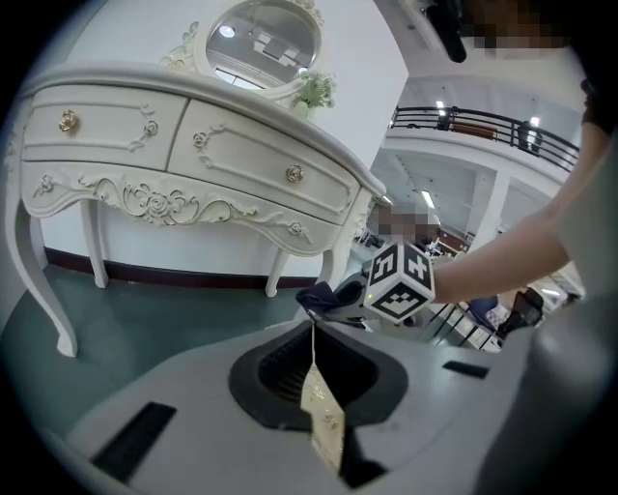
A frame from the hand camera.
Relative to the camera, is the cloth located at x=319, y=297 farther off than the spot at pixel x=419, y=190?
No.
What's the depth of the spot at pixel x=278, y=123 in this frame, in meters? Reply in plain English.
The spot at pixel x=278, y=123 appears at a camera distance of 0.191 meters.
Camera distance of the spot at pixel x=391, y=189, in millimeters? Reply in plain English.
The z-distance from the camera to the spot at pixel x=391, y=189 is 4628 millimeters.
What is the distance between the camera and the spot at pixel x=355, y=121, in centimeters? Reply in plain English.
Measured from the camera, the spot at pixel x=355, y=121 is 66.9 centimeters away.
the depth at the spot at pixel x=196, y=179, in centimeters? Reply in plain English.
The z-distance from the camera to the spot at pixel x=196, y=179 is 18.6 centimeters.
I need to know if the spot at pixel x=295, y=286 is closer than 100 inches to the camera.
Yes.
